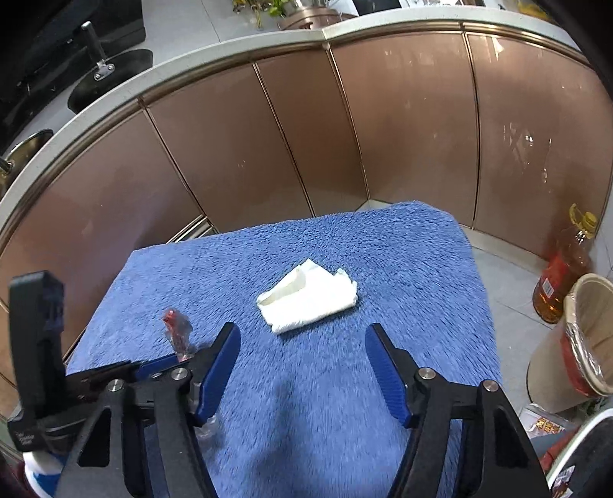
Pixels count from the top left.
Q1. What distance is pixel (383, 178) from the camera at? (in centimetres)
A1. Around 80.2 centimetres

Q2. Judge whether pixel (402, 403) lies more than 2.8 centimetres away from the camera. Return a boolean.
A2. True

Q3. Looking at this photo, what's the depth of pixel (306, 361)? (in centimetres)
A3. Around 15.7 centimetres

